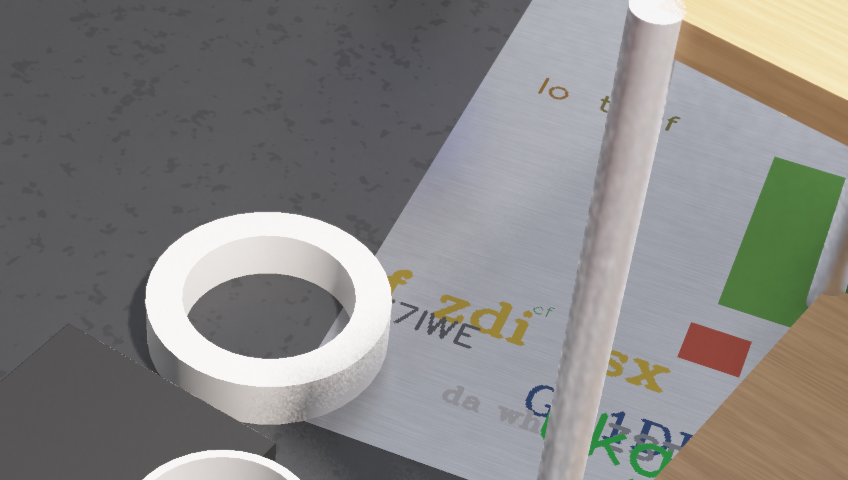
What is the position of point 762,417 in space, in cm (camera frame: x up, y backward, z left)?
(-7.6, -75.3, -14.5)

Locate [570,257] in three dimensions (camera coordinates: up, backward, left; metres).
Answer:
(-0.008, -0.836, -0.070)

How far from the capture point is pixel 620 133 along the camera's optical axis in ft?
1.630

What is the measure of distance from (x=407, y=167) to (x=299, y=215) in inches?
3.43

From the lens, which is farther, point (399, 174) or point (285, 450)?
point (399, 174)

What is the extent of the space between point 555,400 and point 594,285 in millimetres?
59

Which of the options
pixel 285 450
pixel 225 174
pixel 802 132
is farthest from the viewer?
pixel 802 132

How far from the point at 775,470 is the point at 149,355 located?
27.4cm

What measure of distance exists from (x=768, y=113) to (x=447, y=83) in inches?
6.72

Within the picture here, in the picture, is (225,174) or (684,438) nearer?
(684,438)

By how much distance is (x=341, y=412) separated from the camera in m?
0.754

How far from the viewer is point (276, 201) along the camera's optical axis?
84.9cm

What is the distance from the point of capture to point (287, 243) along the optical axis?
798 millimetres

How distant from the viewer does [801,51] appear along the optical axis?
1.526 feet

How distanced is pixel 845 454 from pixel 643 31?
32.9cm

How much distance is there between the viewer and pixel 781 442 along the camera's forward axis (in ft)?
2.438

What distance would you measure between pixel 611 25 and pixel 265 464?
46.4 centimetres

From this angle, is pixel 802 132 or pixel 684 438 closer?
pixel 684 438

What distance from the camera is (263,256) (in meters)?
0.804

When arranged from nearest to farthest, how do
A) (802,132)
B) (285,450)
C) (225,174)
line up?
(285,450) < (225,174) < (802,132)

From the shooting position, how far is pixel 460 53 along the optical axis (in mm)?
946

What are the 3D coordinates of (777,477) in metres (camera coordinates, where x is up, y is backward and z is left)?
(-0.099, -0.729, -0.147)

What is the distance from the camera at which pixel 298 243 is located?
79.7 centimetres
